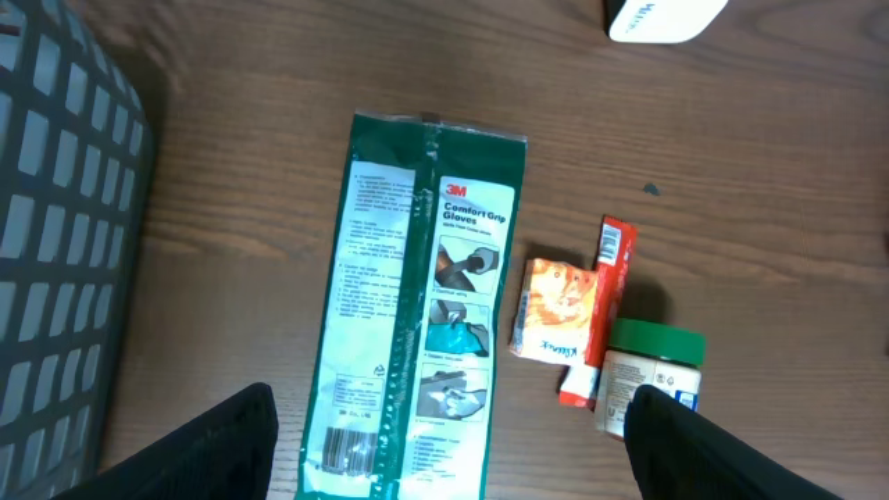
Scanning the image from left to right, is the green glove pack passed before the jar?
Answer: yes
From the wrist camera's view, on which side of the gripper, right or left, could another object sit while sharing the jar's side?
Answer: right
